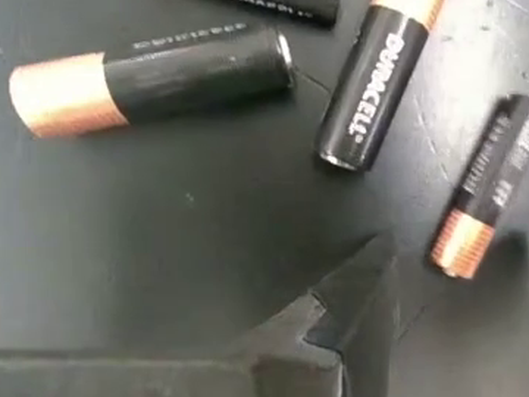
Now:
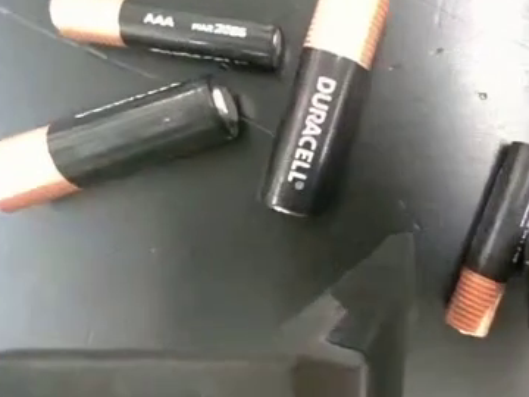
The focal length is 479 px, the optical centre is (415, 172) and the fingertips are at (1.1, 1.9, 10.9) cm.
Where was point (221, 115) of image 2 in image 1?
[285, 61]
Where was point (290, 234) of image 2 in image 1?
[334, 190]
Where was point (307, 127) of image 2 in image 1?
[373, 81]
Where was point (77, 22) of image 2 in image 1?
out of view
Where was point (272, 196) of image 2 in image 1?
[328, 147]
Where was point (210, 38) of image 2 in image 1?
out of view
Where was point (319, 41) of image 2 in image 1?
[388, 1]
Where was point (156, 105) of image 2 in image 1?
[221, 43]
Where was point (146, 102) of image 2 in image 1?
[210, 40]
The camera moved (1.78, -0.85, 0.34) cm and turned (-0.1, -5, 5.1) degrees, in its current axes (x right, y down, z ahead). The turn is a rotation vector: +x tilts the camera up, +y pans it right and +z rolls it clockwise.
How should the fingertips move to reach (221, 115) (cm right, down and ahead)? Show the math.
Same point in image 1: (285, 61)
Lens distortion: small
With the camera's turn undone = (285, 61) rotated by (0.1, 5, -5.1) degrees = (320, 72)
Shift in x = 320 - 221 = 99 px
Pixels from centre = 320 - 415 = -95 px
Depth = (focal length × move right - pixels from centre × move ahead) / shift = (479 × 1.78 - (-95) × 0.34) / 99 = (852.62 - (-32.3)) / 99 = 884.92 / 99 = 8.9 cm
Right of the camera = (x - centre x) × depth / focal length = (221 - 415) × 8.9 / 479 = -3.6 cm
Down from the camera = (y - centre y) × depth / focal length = (115 - 172) × 8.9 / 479 = -1.1 cm
Offset = (right, down, depth) - fingertips = (-3.6, -1.1, 8.9) - (1.1, 1.9, 10.9) = (-4.7, -3.0, -2.0) cm
Between the fingers? no
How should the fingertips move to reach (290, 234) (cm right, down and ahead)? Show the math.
Same point in image 1: (334, 190)
Lens distortion: small
With the camera's turn undone = (334, 190) rotated by (0.1, 5, -5.1) degrees = (378, 194)
Shift in x = 378 - 290 = 88 px
Pixels from centre = 378 - 415 = -37 px
Depth = (focal length × move right - pixels from centre × move ahead) / shift = (479 × 1.78 - (-37) × 0.34) / 88 = (852.62 - (-12.58)) / 88 = 865.2 / 88 = 9.8 cm
Right of the camera = (x - centre x) × depth / focal length = (290 - 415) × 9.8 / 479 = -2.6 cm
Down from the camera = (y - centre y) × depth / focal length = (234 - 172) × 9.8 / 479 = 1.3 cm
Offset = (right, down, depth) - fingertips = (-2.6, 1.3, 9.8) - (1.1, 1.9, 10.9) = (-3.7, -0.6, -1.1) cm
Between the fingers? maybe
